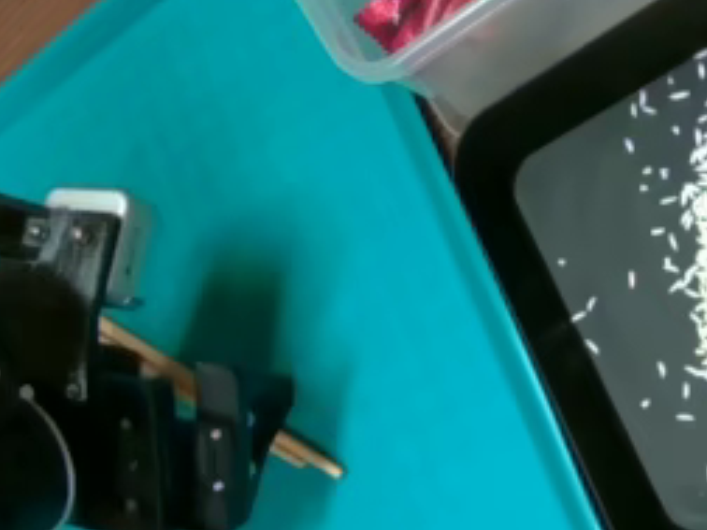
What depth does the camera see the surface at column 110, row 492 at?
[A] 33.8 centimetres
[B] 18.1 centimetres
A
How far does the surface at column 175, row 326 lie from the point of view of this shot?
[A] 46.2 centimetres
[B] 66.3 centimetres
A
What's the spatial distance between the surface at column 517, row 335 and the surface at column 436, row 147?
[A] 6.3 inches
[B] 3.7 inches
B
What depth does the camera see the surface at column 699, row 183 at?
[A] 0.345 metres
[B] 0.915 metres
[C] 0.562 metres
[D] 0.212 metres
A
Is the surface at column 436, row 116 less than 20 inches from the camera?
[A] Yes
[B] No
A
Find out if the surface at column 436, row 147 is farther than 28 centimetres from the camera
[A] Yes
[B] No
A
